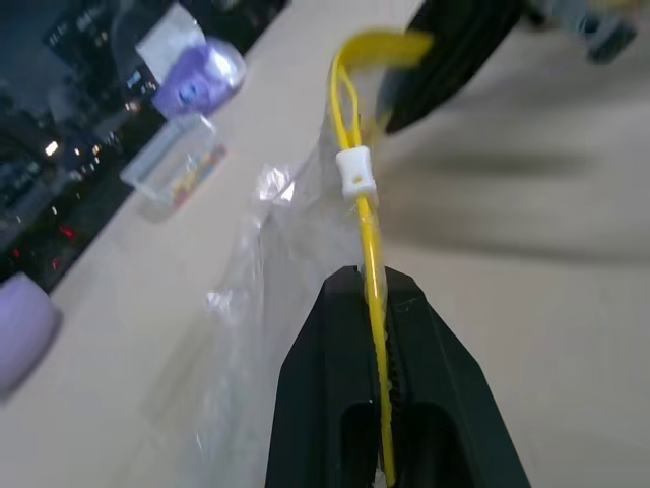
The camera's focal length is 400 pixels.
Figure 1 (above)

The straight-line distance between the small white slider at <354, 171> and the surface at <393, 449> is five centimetres.
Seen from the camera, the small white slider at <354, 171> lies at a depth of eight centimetres.
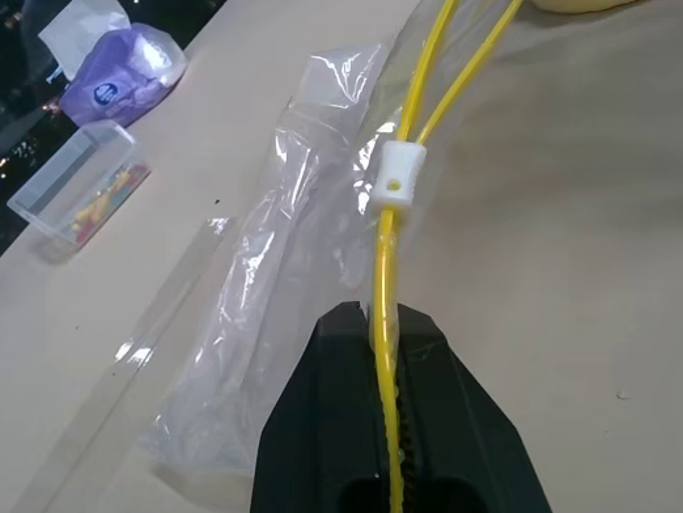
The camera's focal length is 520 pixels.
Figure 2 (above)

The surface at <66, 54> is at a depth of fifty-seven centimetres.
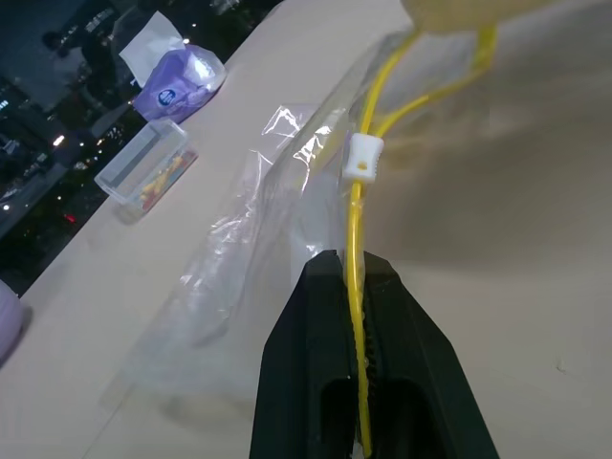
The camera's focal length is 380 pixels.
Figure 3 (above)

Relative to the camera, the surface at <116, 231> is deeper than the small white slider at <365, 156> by thirty-seven centimetres.
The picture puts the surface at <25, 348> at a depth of thirty-eight centimetres.
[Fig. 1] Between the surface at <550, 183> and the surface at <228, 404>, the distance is eighteen centimetres.
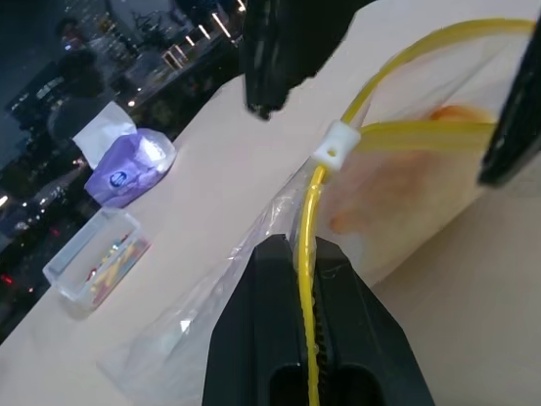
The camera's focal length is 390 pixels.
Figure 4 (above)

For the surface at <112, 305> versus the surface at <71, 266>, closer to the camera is the surface at <112, 305>.
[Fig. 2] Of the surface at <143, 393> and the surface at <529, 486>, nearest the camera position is the surface at <529, 486>.
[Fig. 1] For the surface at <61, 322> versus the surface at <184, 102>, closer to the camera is the surface at <61, 322>.
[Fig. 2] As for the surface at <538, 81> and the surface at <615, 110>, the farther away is the surface at <538, 81>.
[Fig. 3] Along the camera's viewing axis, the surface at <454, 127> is eighteen centimetres out.
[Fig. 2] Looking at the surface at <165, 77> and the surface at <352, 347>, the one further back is the surface at <165, 77>.
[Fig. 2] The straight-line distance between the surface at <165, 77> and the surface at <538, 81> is forty-six centimetres.
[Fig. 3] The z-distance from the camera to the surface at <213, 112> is fifty-two centimetres.
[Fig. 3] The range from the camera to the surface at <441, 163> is seventeen centimetres.
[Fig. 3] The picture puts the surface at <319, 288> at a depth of seven centimetres.
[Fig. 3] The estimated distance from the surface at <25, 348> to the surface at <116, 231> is fifteen centimetres.
